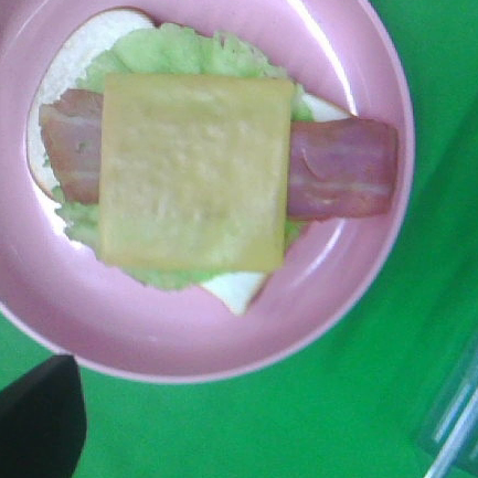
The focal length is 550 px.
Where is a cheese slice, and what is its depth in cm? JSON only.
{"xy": [194, 176], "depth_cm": 23.8}
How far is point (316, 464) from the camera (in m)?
0.296
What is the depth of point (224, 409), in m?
0.291
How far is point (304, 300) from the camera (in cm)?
26.9
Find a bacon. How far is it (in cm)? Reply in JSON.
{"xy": [343, 159], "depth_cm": 24.7}
